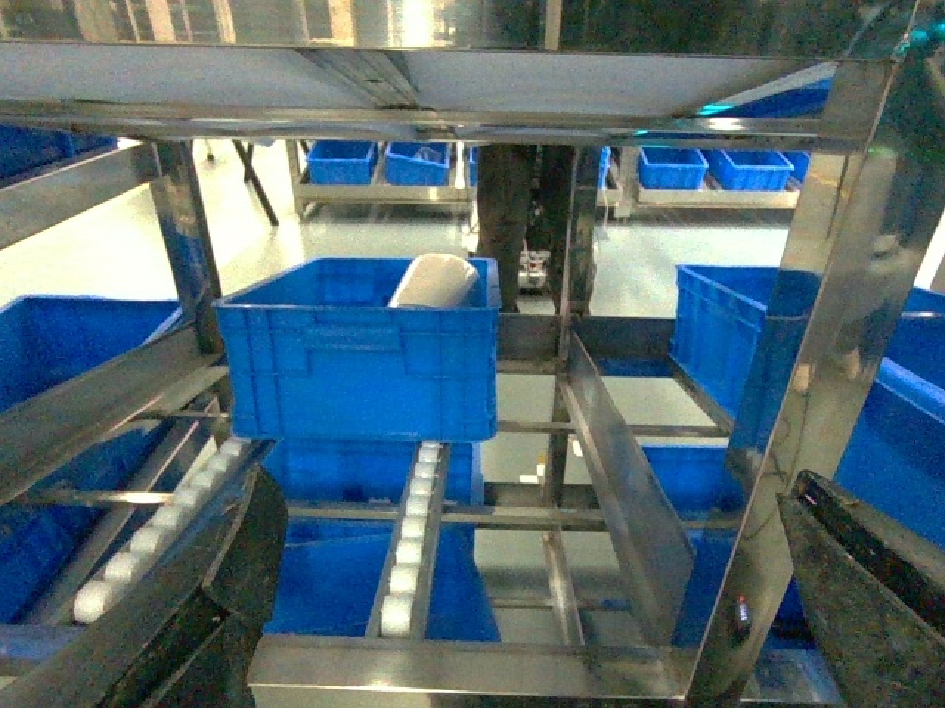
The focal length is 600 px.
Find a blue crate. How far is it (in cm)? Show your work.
Location: (330, 362)
Edge pixels: (228, 346), (496, 351)
Apparent span = √((496 − 228)² + (351 − 346)²) = 268 px
True span ≈ 29.7 cm
Depth = focal length × true span ÷ apparent span = 600 × 29.7 ÷ 268 = 66.5 cm
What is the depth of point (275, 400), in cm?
67.3
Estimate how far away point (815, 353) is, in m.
0.254
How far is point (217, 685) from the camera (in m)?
0.078
